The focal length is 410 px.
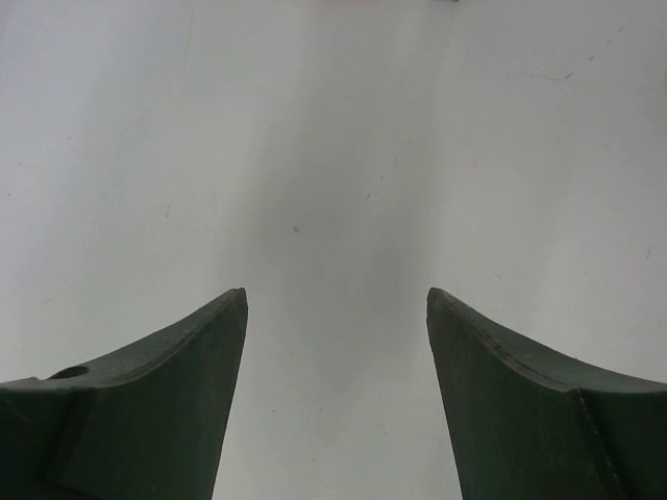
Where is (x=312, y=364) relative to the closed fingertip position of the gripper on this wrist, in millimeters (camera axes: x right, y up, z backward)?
(-17, -59, -126)

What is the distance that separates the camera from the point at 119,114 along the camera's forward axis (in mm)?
334

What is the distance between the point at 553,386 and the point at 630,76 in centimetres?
28.6

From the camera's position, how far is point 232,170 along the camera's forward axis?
1.007ft

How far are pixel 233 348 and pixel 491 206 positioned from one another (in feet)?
0.66

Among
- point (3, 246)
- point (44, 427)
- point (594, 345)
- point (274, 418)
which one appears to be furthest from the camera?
point (3, 246)

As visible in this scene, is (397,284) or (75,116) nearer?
(397,284)

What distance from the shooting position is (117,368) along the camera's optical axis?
0.08 metres

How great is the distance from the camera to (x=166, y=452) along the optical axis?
0.08m

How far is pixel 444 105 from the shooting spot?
28.2 cm

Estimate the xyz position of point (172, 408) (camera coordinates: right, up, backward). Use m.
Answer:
(-0.035, -0.033, -0.085)

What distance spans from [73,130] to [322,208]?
0.23 m

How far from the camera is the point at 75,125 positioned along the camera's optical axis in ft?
1.12

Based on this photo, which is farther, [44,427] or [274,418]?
[274,418]

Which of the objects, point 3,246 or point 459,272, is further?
point 3,246

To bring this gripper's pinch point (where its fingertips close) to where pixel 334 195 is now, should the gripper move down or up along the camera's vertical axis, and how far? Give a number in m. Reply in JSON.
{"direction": "up", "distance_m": 0.057}

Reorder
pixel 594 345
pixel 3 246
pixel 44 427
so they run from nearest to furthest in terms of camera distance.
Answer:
1. pixel 44 427
2. pixel 594 345
3. pixel 3 246

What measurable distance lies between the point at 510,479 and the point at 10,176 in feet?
1.40

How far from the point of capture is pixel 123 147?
0.33m

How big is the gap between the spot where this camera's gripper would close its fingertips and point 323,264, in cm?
13.5

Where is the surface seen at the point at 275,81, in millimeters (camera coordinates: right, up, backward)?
(-48, 131, -310)

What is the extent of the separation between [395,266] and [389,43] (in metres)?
0.16

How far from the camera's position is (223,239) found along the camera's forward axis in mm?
300

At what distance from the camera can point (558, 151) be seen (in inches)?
10.40

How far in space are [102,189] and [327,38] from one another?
0.21 metres

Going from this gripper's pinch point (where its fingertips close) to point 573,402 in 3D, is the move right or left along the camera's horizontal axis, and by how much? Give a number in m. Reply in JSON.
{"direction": "right", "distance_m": 0.034}

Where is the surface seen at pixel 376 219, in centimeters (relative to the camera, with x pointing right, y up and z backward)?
(2.6, 2.3, -28.1)
